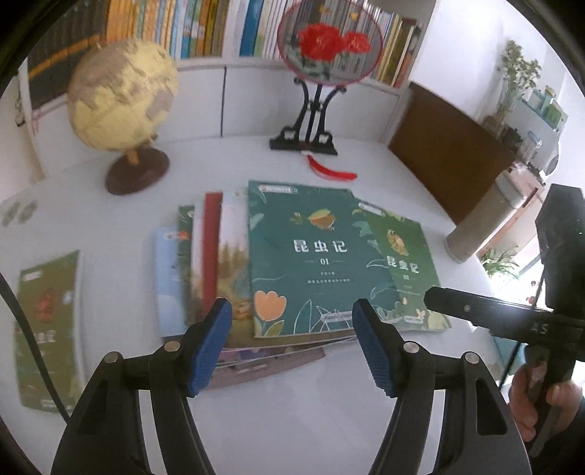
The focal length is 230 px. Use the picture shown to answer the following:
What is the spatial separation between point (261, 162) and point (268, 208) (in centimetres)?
17.5

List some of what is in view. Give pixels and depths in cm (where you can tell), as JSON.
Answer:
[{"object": "white tabletop", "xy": [293, 420], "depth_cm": 17.3}, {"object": "dark green paperback", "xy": [311, 256], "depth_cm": 25.2}, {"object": "globe", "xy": [123, 110], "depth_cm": 18.2}, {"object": "fan stand", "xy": [310, 129], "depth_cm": 43.8}, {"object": "cylinder", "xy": [479, 230], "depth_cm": 30.0}, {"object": "lone book", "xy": [48, 329]}]

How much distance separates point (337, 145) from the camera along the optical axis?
527 millimetres

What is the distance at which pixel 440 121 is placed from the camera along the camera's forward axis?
1.385 feet

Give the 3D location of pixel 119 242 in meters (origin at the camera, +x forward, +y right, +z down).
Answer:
(0.251, -0.243, -0.001)

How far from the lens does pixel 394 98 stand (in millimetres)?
494

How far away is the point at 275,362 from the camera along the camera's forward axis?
20.4 cm

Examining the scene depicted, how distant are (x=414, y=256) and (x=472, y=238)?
139mm

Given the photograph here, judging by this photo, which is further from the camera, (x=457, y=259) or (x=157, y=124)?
(x=457, y=259)

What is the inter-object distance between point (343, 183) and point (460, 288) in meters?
0.305

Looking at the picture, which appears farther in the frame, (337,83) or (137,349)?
(337,83)

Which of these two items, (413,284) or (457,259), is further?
(457,259)

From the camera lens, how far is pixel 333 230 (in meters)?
0.285

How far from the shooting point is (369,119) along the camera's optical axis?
54.1cm

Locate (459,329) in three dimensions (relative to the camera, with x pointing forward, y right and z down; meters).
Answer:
(0.267, 0.275, 0.139)

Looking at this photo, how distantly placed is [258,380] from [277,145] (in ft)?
1.410

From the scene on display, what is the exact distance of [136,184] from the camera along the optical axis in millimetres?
309

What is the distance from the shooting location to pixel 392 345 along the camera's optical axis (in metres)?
0.072
